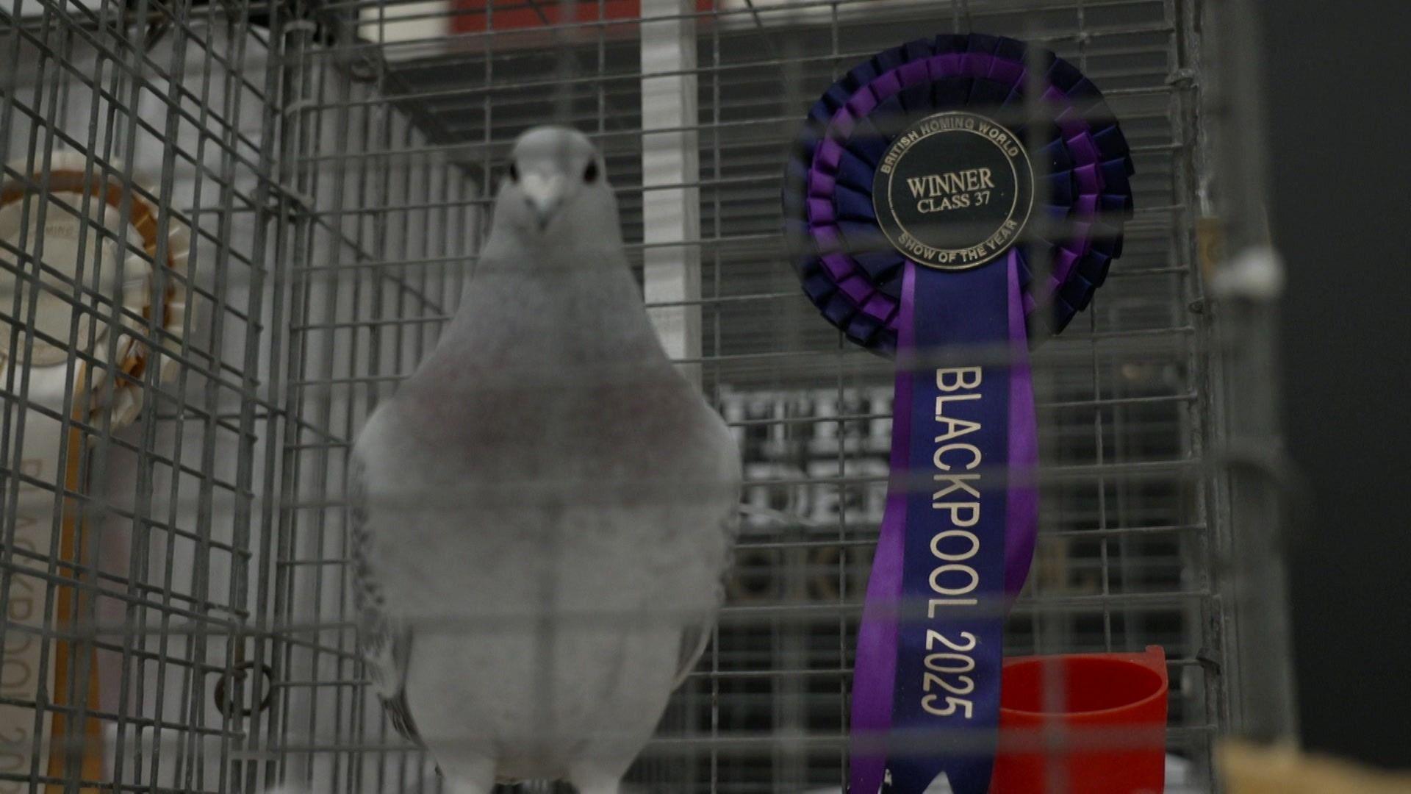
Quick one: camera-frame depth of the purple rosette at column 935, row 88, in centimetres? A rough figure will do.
88 centimetres, roughly.

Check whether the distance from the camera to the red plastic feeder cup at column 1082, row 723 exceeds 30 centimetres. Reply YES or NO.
YES

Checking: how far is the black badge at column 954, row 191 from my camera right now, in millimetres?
864 millimetres, roughly.

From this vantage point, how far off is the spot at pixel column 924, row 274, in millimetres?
Somewhere near 876 millimetres.

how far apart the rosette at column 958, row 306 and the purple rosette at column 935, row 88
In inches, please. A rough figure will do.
Close to 4 inches.

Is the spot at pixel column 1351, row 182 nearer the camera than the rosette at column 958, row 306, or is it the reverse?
That would be the rosette at column 958, row 306.

